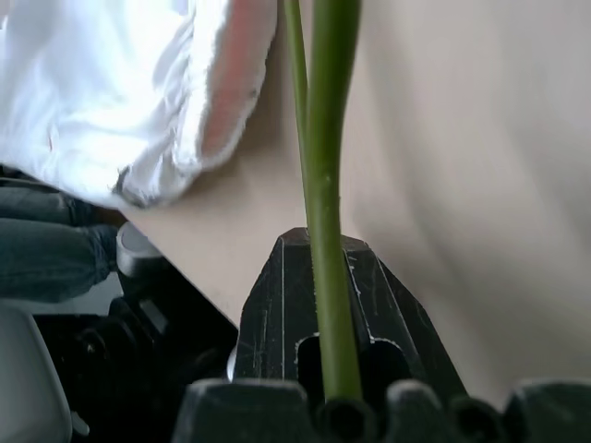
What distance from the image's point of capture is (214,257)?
16.7cm

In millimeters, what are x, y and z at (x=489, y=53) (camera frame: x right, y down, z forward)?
(50, -43, 93)

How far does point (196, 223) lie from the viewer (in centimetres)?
17.2

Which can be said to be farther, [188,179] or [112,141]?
[112,141]

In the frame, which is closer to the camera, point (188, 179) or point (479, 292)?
point (479, 292)

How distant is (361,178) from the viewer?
0.387 feet

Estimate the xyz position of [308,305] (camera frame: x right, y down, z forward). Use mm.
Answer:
(2, 14, 63)

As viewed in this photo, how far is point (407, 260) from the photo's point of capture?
112 millimetres

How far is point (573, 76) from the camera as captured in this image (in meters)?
0.084

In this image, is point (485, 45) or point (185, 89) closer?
point (485, 45)

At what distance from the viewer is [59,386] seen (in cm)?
27.9

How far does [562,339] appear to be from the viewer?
91mm

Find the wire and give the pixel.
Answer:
(322, 184)

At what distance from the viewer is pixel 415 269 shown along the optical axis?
0.364 ft

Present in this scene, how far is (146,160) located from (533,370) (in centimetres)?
14.7

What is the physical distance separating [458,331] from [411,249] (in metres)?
0.027

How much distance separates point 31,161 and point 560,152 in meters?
0.326

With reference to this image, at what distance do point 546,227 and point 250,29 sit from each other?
0.109m
